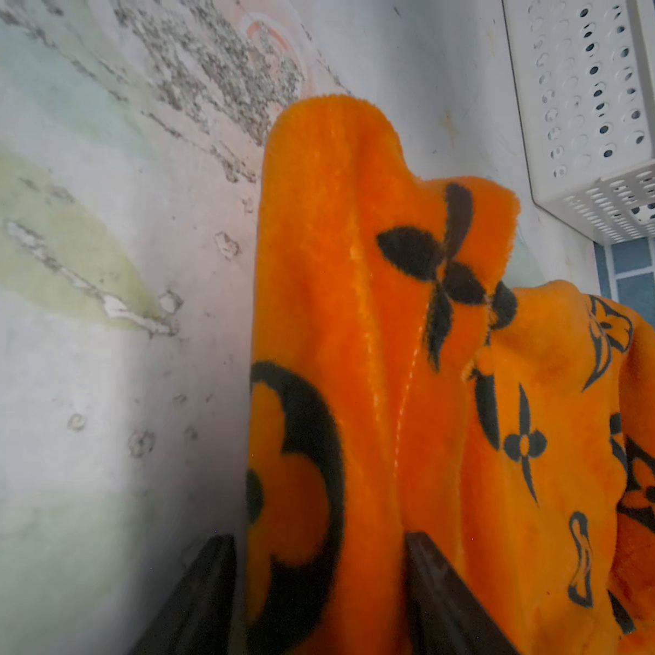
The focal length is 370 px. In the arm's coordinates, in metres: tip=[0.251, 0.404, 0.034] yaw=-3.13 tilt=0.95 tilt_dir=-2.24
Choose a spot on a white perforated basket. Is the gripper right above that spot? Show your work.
White perforated basket: pixel (603, 144)
Going straight down, the gripper lands at: (309, 547)
Error right in the image ≈ 0.271 m
Error up in the image ≈ 0.234 m
Image right, in the arm's axes = (cos(yaw), sin(yaw)) = (cos(-3.13), sin(-3.13)) = (-1.000, -0.012)
Image up, in the arm's axes = (-sin(yaw), cos(yaw)) = (0.012, -1.000)
Move = error right × image right + error up × image up = 0.271 × (-1.000, -0.012) + 0.234 × (0.012, -1.000) = (-0.268, -0.237) m
Target = tip + move = (0.251, 0.404) + (-0.268, -0.237) = (-0.017, 0.167) m
Length of the move = √((-0.268)² + (-0.237)²) = 0.358 m
Lined up (within 0.02 m)? 0.358 ≥ 0.02, so no
